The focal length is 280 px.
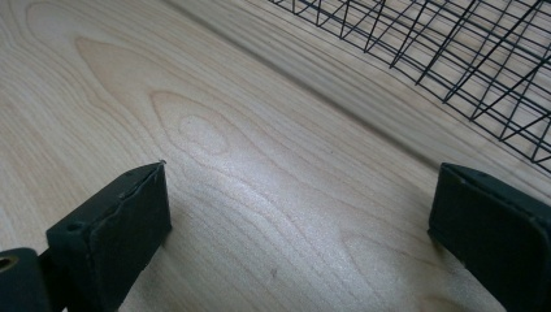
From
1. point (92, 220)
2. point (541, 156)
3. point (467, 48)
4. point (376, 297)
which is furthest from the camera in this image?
point (467, 48)

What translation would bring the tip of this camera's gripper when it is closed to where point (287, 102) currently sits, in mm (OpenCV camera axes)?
(-3, -29, 9)

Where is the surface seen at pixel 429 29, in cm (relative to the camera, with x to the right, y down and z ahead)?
(7.8, -6.4, 14.1)

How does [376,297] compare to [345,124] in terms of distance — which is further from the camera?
[345,124]

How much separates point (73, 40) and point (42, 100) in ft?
0.123

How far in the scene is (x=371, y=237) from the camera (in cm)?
9.5

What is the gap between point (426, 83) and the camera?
125mm

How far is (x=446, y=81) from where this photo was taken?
0.409 feet

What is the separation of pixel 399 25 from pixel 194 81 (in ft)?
0.349

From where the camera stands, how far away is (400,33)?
14.0cm

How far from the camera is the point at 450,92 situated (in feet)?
0.401

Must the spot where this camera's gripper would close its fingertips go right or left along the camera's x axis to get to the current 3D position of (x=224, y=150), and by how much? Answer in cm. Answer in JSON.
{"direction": "left", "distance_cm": 2.9}

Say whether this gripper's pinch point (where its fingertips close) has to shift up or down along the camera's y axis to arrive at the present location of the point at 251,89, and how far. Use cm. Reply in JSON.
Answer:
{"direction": "up", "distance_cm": 3.6}

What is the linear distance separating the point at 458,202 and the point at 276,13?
0.406ft

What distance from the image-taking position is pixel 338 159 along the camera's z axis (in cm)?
10.8

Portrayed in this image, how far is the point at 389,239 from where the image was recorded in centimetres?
9.4

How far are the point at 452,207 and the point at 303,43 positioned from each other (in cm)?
9.8

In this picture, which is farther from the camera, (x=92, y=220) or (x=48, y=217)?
(x=48, y=217)

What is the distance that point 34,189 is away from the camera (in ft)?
0.340

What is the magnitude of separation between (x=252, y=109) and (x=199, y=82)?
0.029 m

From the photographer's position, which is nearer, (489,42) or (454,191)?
(454,191)

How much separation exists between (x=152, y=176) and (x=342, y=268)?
0.209ft

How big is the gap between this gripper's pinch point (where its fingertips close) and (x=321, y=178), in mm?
12

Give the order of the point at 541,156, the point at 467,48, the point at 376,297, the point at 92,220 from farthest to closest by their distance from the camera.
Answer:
the point at 467,48
the point at 541,156
the point at 376,297
the point at 92,220

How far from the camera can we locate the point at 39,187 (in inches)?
4.09

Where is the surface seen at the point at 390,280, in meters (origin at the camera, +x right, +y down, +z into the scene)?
(0.036, 0.039, 0.088)

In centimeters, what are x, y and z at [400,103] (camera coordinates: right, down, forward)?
(5.4, -2.2, 12.0)
